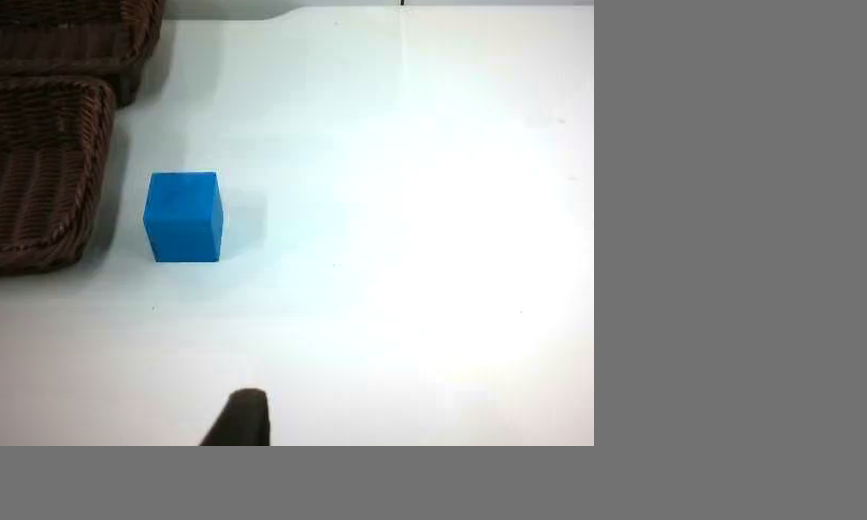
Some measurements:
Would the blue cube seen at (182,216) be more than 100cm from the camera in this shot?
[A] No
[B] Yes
[A] No
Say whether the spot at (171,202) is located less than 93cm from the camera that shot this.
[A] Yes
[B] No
[A] Yes
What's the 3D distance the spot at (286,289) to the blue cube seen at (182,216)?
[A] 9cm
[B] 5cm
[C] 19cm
[A] 9cm
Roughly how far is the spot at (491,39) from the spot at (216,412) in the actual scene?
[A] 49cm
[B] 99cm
[A] 49cm
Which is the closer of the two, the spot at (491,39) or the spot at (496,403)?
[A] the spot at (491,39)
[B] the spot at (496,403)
[B] the spot at (496,403)
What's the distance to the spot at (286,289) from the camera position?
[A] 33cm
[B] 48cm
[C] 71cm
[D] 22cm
[B] 48cm
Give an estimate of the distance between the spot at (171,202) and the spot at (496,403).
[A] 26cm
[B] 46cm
[A] 26cm
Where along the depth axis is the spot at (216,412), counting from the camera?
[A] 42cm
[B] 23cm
[A] 42cm
